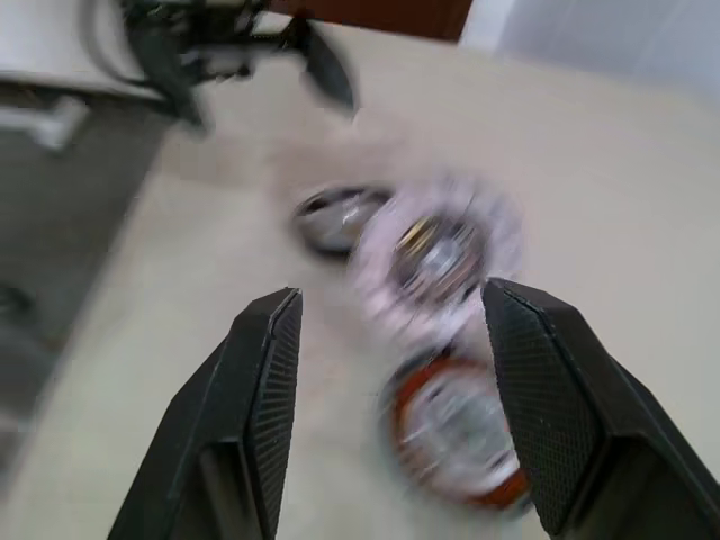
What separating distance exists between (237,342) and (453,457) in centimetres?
17.8

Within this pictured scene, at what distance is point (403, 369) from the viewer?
0.799 ft

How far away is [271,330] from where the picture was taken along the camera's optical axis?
0.08 metres

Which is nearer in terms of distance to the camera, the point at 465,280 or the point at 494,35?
the point at 465,280

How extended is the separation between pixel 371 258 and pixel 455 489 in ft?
0.39

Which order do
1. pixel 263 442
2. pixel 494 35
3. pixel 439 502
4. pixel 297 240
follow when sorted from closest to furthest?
pixel 263 442 < pixel 439 502 < pixel 297 240 < pixel 494 35

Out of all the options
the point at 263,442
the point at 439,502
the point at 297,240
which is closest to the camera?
the point at 263,442

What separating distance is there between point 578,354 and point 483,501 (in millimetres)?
169

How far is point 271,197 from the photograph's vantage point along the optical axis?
34.7cm

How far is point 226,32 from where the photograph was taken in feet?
0.81

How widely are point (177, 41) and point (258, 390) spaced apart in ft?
0.75

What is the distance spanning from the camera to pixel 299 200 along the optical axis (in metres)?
0.35

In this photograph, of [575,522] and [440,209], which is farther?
[440,209]

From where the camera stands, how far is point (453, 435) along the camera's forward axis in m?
0.22

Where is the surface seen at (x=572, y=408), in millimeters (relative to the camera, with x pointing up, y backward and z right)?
(-20, -66, 32)

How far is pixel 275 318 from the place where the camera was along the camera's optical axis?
0.262 ft

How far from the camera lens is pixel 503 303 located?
3.73 inches

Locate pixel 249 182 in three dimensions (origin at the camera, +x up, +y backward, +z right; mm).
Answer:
(71, -353, -85)

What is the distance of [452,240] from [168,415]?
0.20m

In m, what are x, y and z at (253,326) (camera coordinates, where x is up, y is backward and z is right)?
(-0.010, -0.077, -0.018)

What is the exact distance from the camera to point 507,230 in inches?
9.71

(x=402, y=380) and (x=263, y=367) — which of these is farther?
(x=402, y=380)

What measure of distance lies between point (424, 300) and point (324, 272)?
3.40 inches
